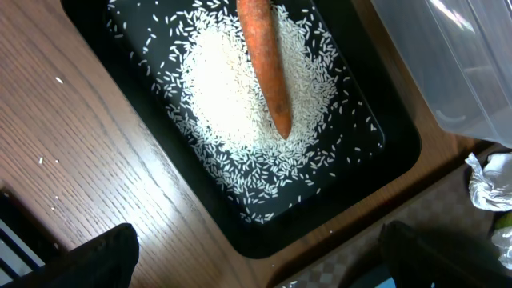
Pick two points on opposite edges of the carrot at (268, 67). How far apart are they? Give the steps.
Physical size ≈ 2.4 cm
Opposite edges: (255, 70), (282, 65)
Size in the image = √((282 − 255)² + (70 − 65)²) = 27 px
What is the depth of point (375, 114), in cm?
24.9
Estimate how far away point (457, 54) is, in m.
0.183
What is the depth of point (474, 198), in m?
0.249
